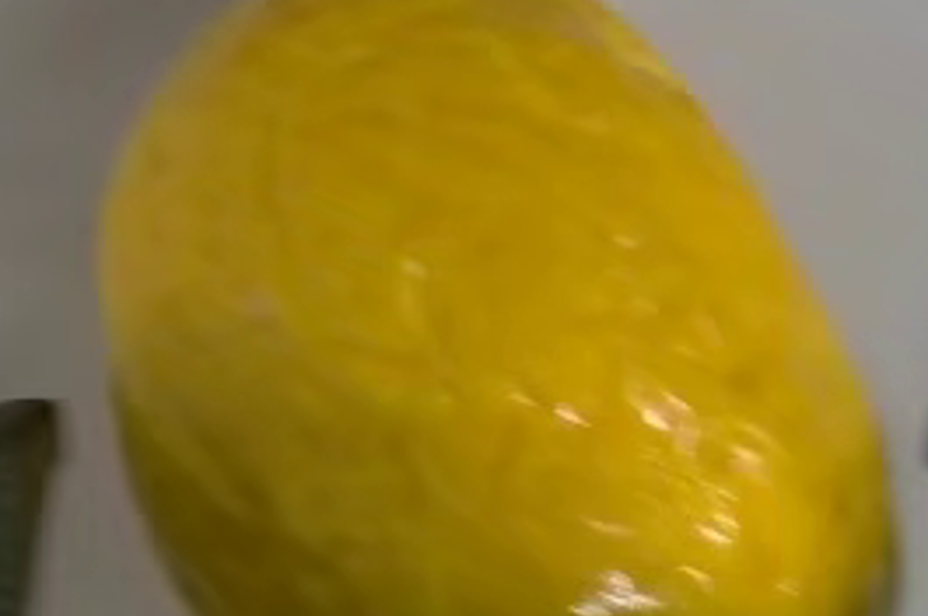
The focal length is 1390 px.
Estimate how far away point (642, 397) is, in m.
0.079
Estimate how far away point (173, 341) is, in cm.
8.9
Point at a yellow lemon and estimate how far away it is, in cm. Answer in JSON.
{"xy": [499, 425], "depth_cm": 7.9}
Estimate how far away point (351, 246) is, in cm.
8.4
